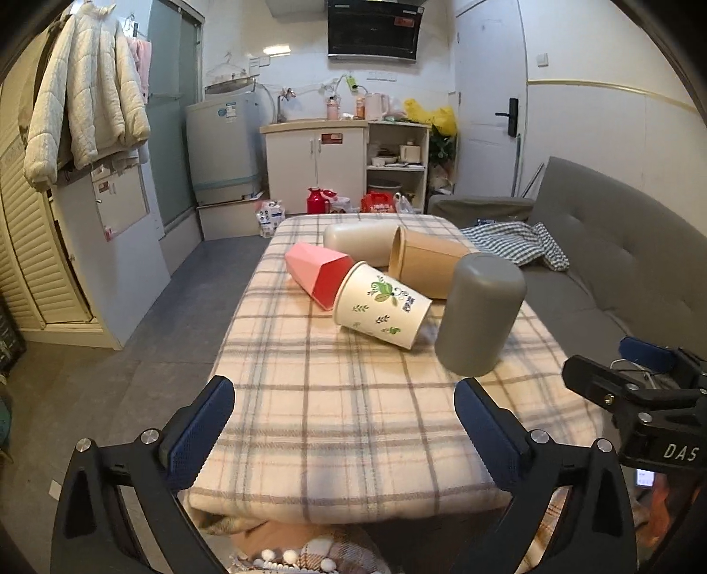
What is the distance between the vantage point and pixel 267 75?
5.213ft

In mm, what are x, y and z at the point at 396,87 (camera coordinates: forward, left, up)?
(1719, -442, 1792)

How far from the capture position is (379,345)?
0.28 meters

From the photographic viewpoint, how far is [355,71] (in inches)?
64.28

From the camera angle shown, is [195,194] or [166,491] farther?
[195,194]

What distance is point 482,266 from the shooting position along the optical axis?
0.20m

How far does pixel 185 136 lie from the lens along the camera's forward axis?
145.5 cm

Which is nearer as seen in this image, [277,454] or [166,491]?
[166,491]

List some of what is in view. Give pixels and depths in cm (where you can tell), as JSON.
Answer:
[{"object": "padded jacket", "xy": [84, 105]}, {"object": "grey floor", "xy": [146, 353], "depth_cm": 91.6}, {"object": "white cabinet", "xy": [316, 165], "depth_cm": 175.3}]

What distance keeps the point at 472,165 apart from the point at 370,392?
2.09m

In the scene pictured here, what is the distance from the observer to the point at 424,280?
29.9 cm

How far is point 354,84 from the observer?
1698mm

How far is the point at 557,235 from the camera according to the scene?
85.1 centimetres

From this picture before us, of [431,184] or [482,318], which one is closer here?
[482,318]

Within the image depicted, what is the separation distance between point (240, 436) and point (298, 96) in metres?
2.38

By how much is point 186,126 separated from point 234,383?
6.554 ft

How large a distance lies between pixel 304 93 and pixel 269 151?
2.184 feet

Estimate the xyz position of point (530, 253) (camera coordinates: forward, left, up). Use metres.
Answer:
(0.814, -0.685, 0.180)
